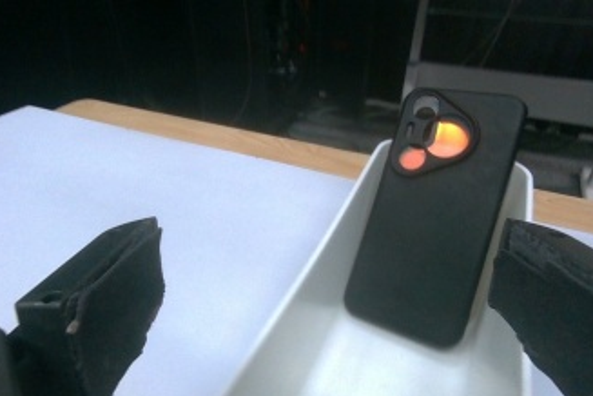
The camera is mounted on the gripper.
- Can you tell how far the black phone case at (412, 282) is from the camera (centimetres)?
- The black phone case at (412, 282) sits about 25.2 centimetres away.
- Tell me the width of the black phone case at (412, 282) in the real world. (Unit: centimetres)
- My estimate is 7.3 centimetres.
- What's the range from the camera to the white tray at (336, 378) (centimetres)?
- I'd estimate 23.8 centimetres.
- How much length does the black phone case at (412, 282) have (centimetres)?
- 16.2 centimetres, roughly.
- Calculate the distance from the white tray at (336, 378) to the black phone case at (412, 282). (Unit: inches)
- roughly 3.0 inches
